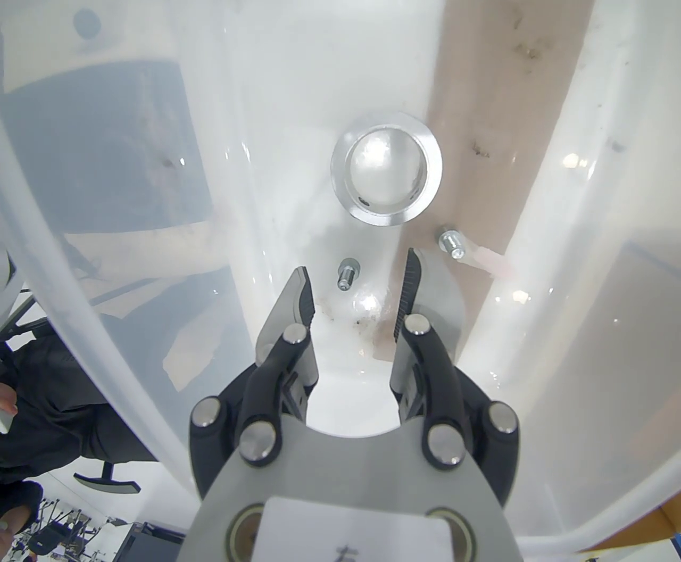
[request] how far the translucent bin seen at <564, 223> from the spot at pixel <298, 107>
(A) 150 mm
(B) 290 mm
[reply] A
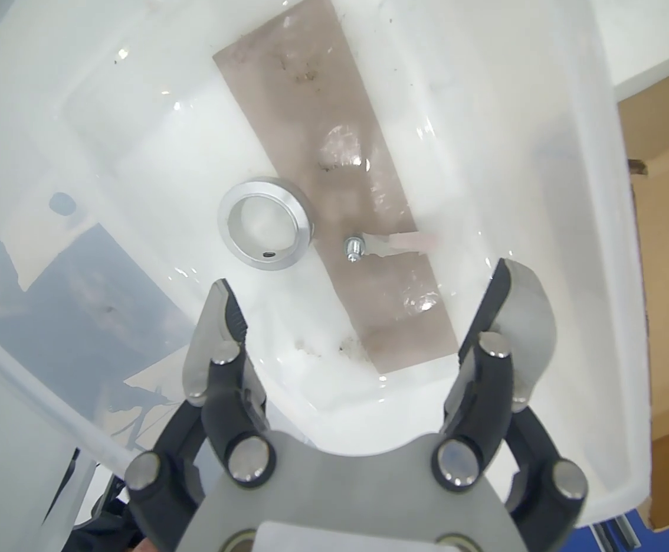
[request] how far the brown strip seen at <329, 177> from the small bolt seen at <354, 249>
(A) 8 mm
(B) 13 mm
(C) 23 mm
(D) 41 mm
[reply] D
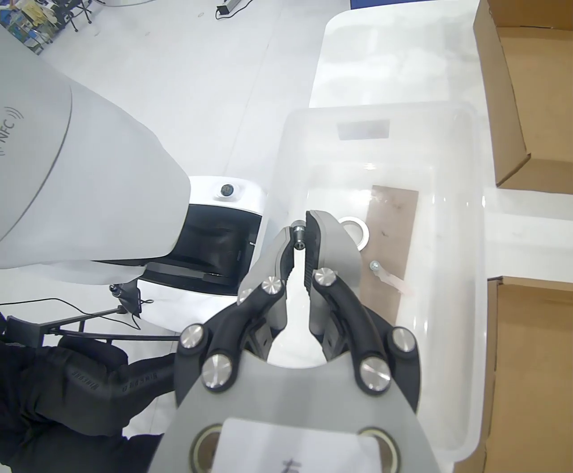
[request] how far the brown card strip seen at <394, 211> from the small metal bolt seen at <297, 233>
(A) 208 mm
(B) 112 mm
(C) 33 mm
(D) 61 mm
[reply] A
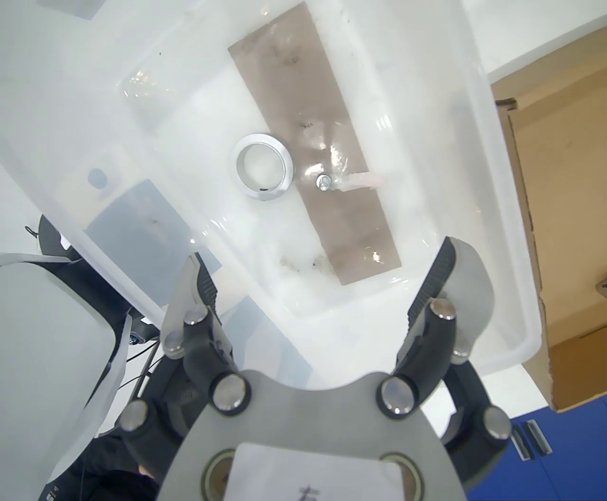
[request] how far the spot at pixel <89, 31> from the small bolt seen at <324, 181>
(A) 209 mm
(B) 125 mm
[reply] A
